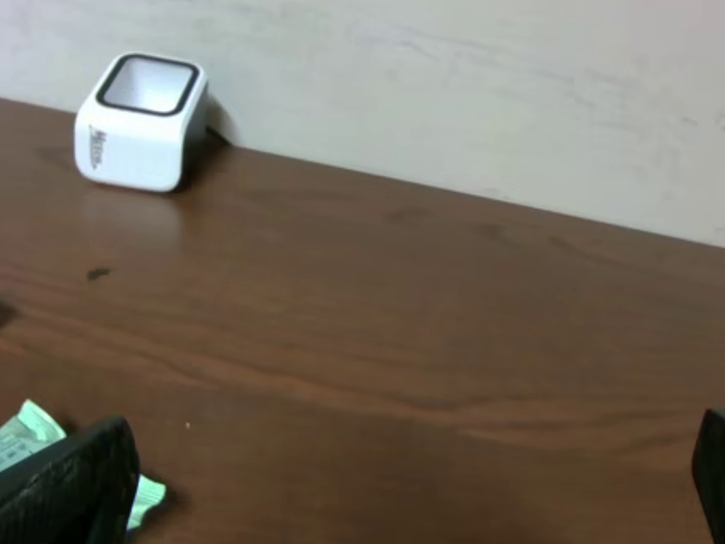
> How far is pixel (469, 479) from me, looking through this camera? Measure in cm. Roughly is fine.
29 cm
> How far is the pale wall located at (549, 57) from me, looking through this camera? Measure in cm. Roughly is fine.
53 cm
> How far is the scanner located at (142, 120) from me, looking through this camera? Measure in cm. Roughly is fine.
48 cm
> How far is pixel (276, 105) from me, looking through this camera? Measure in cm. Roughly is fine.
59 cm
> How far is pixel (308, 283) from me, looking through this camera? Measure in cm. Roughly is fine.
43 cm
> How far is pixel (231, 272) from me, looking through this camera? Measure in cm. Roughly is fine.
42 cm
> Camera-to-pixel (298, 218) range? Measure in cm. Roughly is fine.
51 cm
